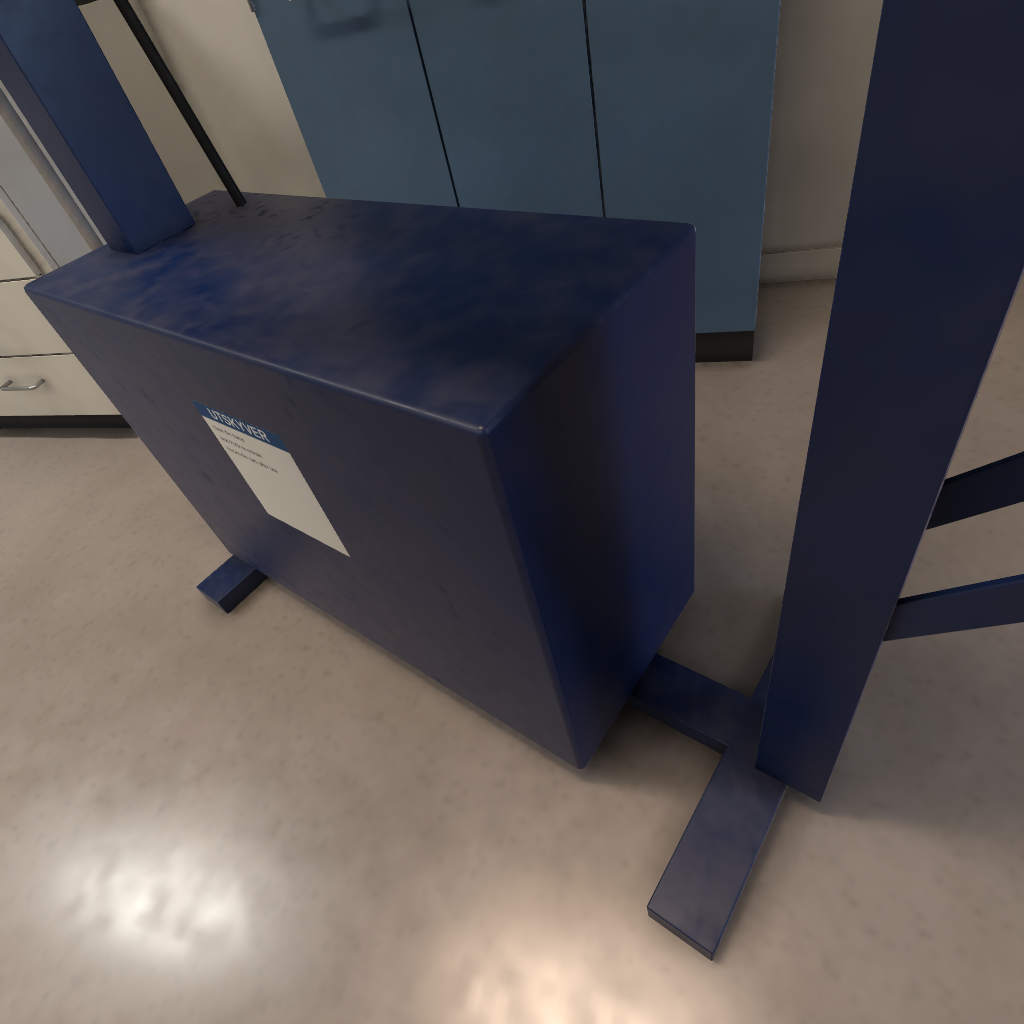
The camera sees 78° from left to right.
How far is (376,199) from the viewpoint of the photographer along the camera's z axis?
4.428 ft

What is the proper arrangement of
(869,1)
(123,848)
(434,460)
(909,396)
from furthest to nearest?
(869,1), (123,848), (434,460), (909,396)

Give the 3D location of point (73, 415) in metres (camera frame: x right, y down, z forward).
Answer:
(-1.276, -0.281, 1.840)

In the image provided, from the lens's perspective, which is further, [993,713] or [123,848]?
[123,848]

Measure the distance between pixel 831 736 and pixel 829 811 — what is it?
0.209 m

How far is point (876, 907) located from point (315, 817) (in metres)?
0.720

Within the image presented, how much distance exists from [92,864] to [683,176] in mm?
1493

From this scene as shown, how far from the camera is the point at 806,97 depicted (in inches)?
54.28

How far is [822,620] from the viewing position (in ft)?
1.762

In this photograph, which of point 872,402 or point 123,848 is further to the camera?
point 123,848

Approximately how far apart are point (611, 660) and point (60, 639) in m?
1.140

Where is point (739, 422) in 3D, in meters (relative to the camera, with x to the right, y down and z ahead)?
(0.474, -0.186, 1.317)

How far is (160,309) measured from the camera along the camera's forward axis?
2.346 feet

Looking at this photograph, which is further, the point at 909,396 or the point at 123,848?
the point at 123,848

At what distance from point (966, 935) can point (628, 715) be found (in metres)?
0.430

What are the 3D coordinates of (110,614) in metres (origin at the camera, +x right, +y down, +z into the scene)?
(-0.820, 0.209, 1.291)

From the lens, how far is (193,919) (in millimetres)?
845

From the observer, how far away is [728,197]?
3.874 feet

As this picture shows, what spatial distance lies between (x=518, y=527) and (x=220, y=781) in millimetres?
770

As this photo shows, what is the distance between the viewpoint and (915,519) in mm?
417

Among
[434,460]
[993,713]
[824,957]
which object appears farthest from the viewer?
[993,713]

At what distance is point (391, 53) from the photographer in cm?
114.3

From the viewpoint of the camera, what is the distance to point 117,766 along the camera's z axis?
1.035 metres
